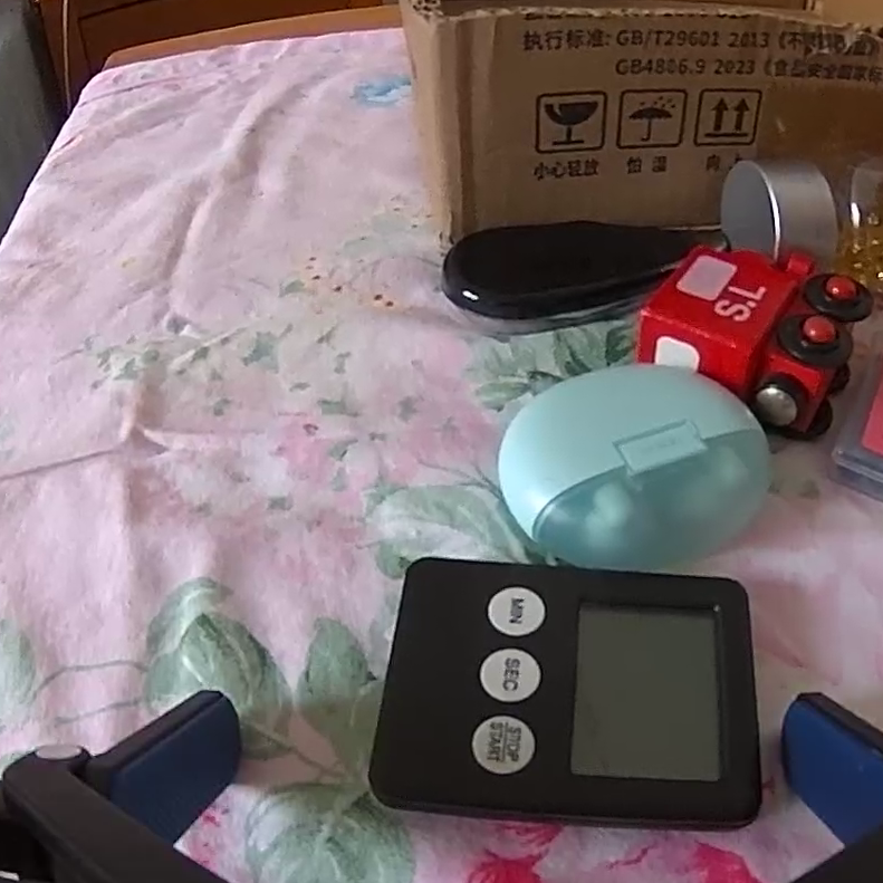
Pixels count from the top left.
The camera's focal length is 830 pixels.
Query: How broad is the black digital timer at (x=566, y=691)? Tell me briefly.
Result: Approximately 68 mm.
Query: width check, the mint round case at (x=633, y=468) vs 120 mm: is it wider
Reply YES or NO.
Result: NO
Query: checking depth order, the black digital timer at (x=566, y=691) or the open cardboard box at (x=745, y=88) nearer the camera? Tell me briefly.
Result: The black digital timer is closest.
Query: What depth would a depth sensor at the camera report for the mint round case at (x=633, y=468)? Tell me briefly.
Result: Somewhere near 165 mm.
